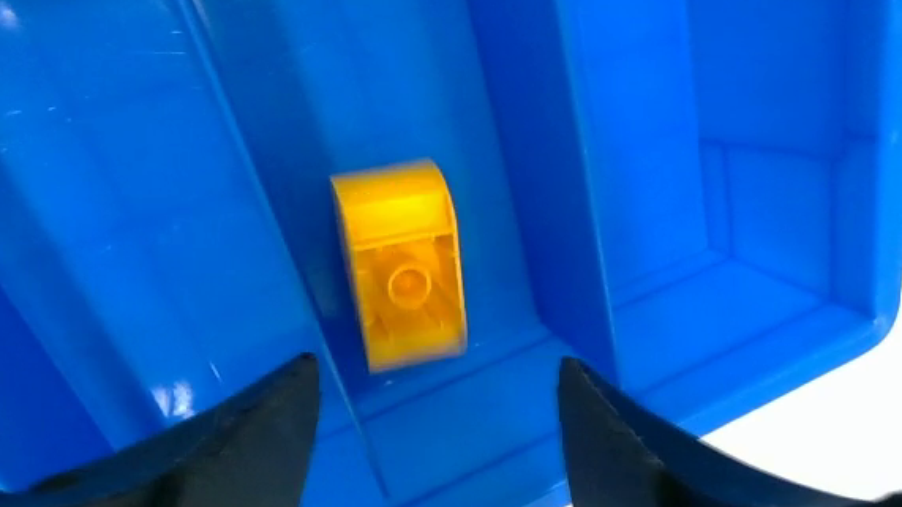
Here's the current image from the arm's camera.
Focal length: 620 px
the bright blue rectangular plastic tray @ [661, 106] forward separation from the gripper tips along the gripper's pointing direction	12.4 cm.
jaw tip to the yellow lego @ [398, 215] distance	5.3 cm.
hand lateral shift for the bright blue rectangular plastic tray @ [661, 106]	Right by 8.2 cm.
